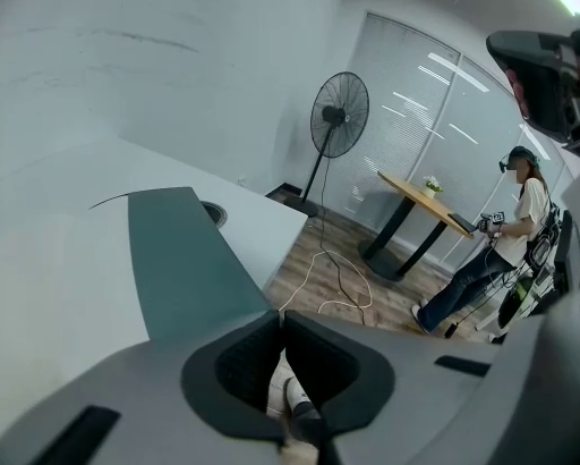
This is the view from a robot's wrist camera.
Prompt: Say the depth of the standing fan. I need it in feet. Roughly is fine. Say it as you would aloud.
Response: Five feet.

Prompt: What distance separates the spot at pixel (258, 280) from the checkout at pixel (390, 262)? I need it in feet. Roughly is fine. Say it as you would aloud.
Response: Not visible.

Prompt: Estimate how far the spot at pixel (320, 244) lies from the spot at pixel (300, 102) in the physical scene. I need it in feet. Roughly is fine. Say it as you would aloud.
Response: Five feet.

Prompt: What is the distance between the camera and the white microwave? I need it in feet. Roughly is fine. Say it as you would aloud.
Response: Not in frame.

